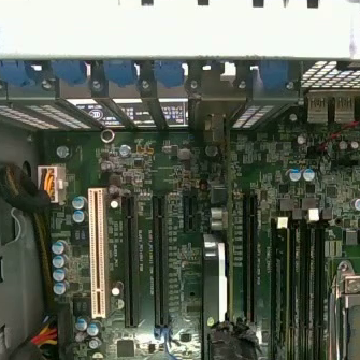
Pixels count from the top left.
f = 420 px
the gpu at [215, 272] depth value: 22.1 centimeters.
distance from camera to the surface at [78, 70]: 17.3 centimeters.
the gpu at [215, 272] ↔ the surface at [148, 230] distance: 8.2 centimeters.
